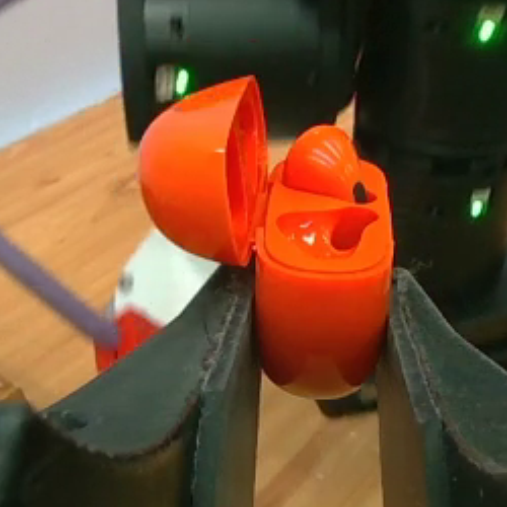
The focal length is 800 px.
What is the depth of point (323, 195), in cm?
12.5
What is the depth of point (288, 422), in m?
0.401
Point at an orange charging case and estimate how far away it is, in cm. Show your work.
Location: (315, 224)
Endpoints: (192, 95), (381, 349)
Span in the image = √((381 - 192)² + (349 - 95)²) = 317 px
Actual span ≈ 4.7 cm
Depth = focal length · actual span / span in the image = 800 · 4.7 / 317 = 11.9 cm
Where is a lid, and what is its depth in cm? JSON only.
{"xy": [205, 147], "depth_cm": 11.0}
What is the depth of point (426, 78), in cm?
22.1
